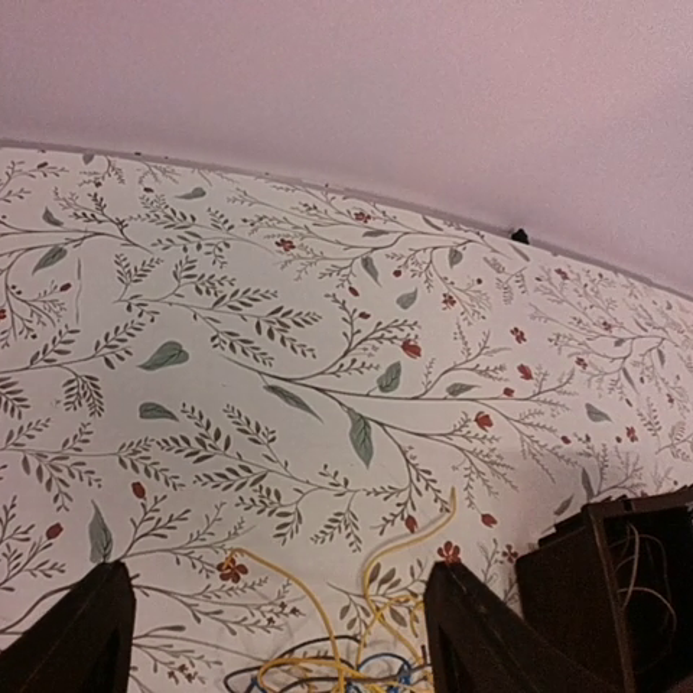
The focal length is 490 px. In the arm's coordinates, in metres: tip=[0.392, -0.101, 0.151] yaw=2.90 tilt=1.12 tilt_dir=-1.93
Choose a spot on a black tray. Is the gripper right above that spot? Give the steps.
Black tray: pixel (608, 578)
Going straight down, the gripper lands at: (204, 631)
Error right in the picture ≈ 0.183 m
Error up in the picture ≈ 0.005 m
Picture right, in the arm's axes = (cos(yaw), sin(yaw)) = (cos(2.90), sin(2.90)) = (-0.971, 0.239)
Picture up, in the arm's axes = (-sin(yaw), cos(yaw)) = (-0.239, -0.971)
Move = error right × picture right + error up × picture up = 0.183 × (-0.971, 0.239) + 0.005 × (-0.239, -0.971) = (-0.179, 0.039) m
New position = tip + move = (0.392, -0.101) + (-0.179, 0.039) = (0.213, -0.062) m
Distance to move = √((-0.179)² + 0.039²) = 0.183 m
Lined up (within 0.02 m)? 0.183 ≥ 0.02, so no
